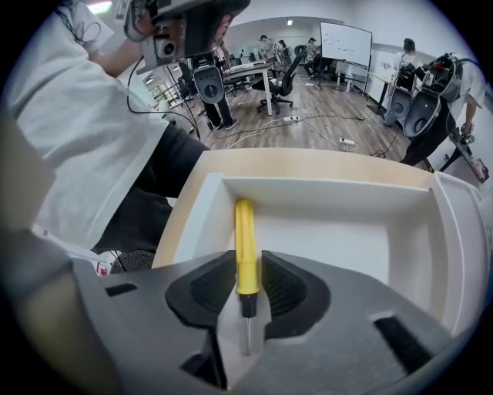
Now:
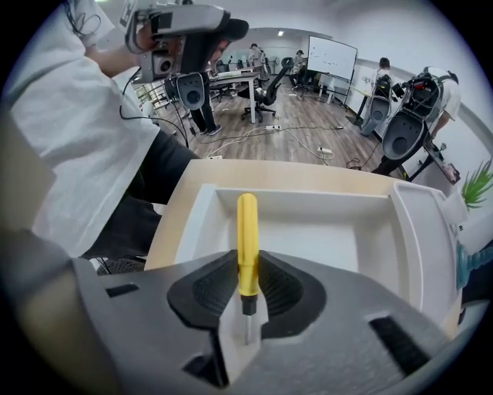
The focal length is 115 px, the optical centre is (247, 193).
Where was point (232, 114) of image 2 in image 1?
[248, 107]
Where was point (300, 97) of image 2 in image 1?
[317, 86]
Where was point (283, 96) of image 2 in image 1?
[300, 86]
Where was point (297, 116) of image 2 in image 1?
[316, 105]
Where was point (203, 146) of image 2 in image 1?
[221, 141]
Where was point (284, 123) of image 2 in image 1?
[302, 113]
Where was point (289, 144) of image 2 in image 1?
[308, 136]
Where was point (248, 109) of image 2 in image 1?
[264, 101]
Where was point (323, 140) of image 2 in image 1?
[344, 131]
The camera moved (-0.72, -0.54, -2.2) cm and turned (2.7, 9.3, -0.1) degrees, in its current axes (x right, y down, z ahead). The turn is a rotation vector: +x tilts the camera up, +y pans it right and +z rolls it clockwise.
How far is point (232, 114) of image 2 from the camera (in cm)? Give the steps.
In image 1: (248, 107)
Lens distortion: too large to triangulate
Depth by eye ≈ 211.2 cm
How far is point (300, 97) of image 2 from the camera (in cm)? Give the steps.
In image 1: (317, 86)
Lens distortion: too large to triangulate
Depth by eye ≈ 262.3 cm
